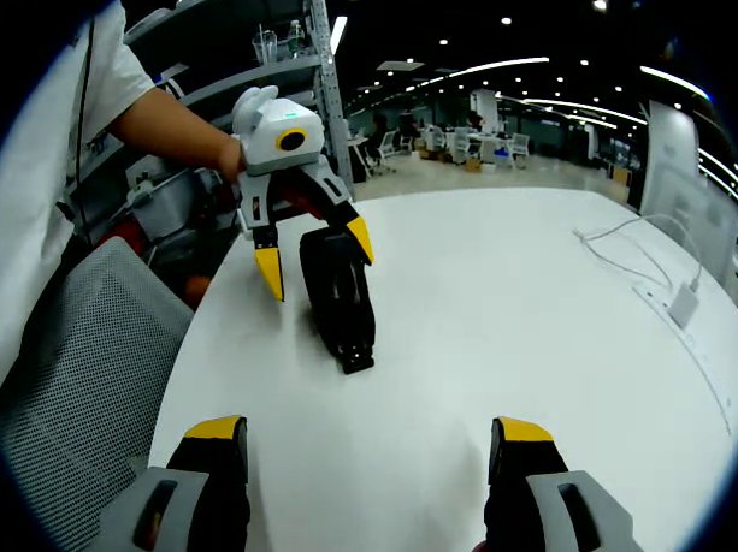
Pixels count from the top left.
> Depth check: is point <219, 393> in front of point <314, 434> from the camera's point of view? Answer yes or no.
No
> How far from the camera would you say point <467, 233> is?
About 35.1 centimeters
> Let me know the depth of point <414, 401>.
About 15.7 centimeters
> Depth estimate for point <454, 174>, please.
About 323.9 centimeters
> Could you estimate how far point <383, 253> is from the camera?
About 32.4 centimeters
> How much distance separates the camera from point <296, 328>?
About 22.7 centimeters
> Estimate the distance that separates point <414, 401> and point <314, 434>.
About 7.2 centimeters
> Distance between point <454, 174> and point <467, 233> please
About 336.2 centimeters
